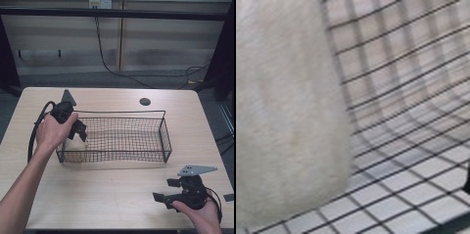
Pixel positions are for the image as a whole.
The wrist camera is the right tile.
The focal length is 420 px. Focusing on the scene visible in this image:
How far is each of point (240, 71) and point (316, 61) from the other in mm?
25

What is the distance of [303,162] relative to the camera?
0.125 metres

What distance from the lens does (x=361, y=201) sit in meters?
0.219

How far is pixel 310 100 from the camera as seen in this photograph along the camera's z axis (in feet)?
0.420

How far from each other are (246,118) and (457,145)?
0.145m

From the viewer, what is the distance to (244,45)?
11.7 centimetres

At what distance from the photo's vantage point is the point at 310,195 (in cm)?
12.7

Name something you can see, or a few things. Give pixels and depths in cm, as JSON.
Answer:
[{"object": "cream loofah sponge", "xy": [252, 90], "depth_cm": 11.9}]

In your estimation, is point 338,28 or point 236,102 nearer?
point 236,102

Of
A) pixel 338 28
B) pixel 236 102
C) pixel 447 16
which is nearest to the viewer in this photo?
pixel 236 102

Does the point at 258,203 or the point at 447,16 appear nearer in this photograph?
the point at 258,203

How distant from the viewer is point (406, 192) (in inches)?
9.06

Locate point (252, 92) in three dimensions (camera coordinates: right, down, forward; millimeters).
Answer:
(-29, -7, 119)

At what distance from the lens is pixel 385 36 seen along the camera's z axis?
0.672ft

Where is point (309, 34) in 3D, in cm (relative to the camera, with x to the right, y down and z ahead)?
(-1.4, -2.5, 12.9)

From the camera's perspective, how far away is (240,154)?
120 millimetres

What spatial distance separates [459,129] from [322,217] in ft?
0.279

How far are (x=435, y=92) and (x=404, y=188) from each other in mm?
51
